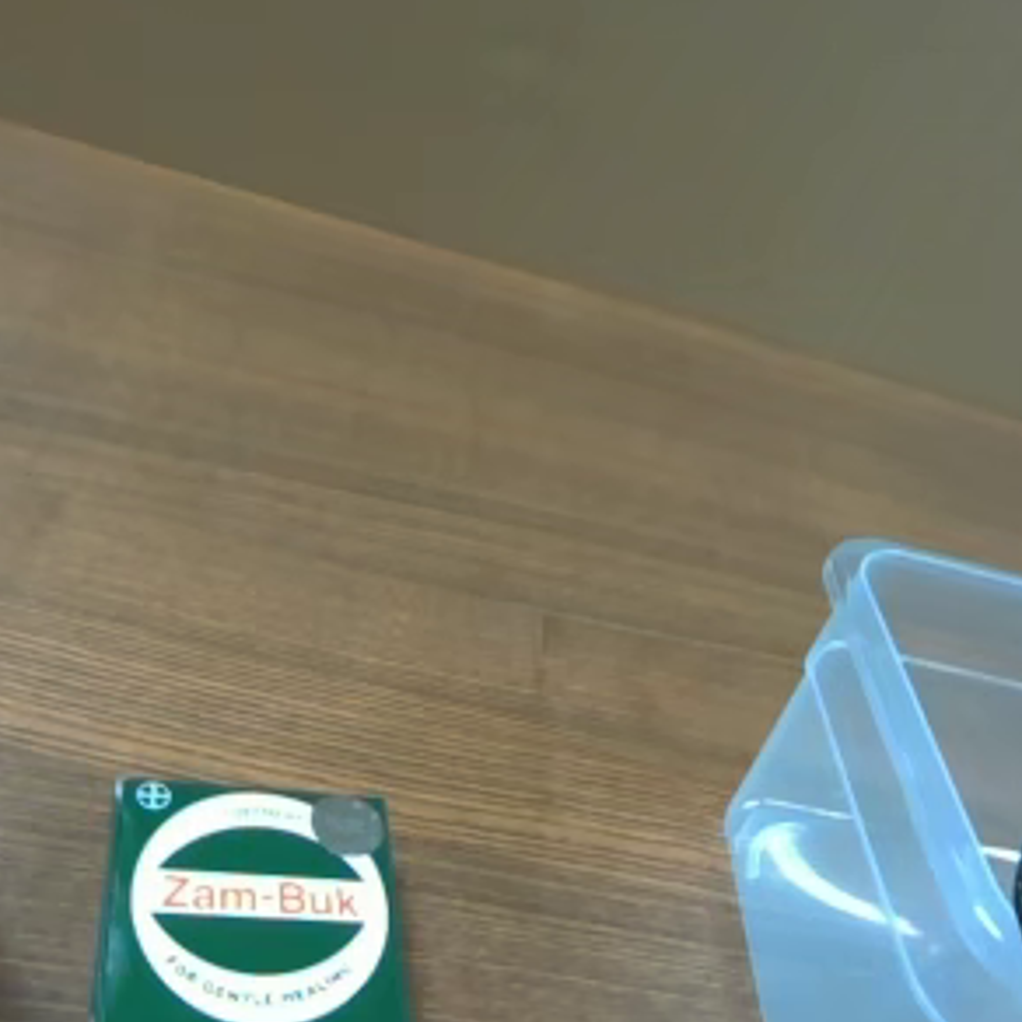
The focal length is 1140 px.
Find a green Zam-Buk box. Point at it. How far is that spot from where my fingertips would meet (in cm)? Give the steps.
Where the fingertips would meet: at (472, 835), depth ≈ 9.5 cm
Green Zam-Buk box: at (250, 925), depth ≈ 23.8 cm
Forward = object depth − fingertip depth = 23.8 − 9.5 = 14.3 cm
Right of the fingertips ≈ -4.8 cm
Down from the fingertips ≈ 7.0 cm
Distance = √(forward² + right² + down²) = √(14.3² + (-4.8)² + 7.0²) = 16.6 cm
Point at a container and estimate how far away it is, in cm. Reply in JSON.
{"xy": [995, 680], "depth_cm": 31.8}
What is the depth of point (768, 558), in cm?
46.7
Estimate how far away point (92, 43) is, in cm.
56.1
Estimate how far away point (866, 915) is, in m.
0.256
